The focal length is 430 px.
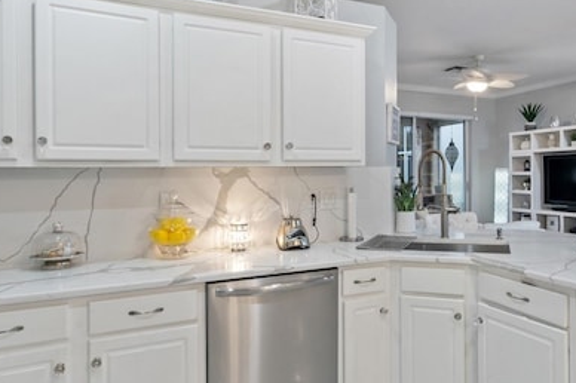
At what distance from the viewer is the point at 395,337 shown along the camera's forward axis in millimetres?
2235

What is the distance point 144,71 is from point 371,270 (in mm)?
1457

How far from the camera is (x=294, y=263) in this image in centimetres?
210

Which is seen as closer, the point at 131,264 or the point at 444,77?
the point at 131,264

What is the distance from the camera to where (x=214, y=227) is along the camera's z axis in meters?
2.52

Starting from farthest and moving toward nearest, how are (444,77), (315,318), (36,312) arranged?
(444,77), (315,318), (36,312)

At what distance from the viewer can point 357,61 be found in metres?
2.46

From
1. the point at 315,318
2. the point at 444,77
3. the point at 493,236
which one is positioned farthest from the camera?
the point at 444,77

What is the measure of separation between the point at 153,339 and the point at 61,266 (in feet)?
1.95

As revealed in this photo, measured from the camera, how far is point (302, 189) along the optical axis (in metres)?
2.70

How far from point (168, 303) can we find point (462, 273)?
137 cm

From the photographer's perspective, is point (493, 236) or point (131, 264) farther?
point (493, 236)

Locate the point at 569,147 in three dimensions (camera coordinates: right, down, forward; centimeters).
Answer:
(398, -62, 558)

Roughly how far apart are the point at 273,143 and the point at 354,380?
4.24 ft

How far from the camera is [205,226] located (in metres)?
2.51

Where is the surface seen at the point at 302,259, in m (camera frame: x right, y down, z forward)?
(0.08, 0.34, 2.20)

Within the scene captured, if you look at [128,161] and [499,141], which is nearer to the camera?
[128,161]

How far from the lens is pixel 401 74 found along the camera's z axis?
6134 millimetres

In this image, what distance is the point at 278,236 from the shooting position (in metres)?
2.52

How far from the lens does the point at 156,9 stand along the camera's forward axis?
2.15m

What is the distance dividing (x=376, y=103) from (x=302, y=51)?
77 centimetres

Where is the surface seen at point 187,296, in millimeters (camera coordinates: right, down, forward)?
(-406, 440, 1940)

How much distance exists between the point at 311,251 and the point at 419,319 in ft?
2.23
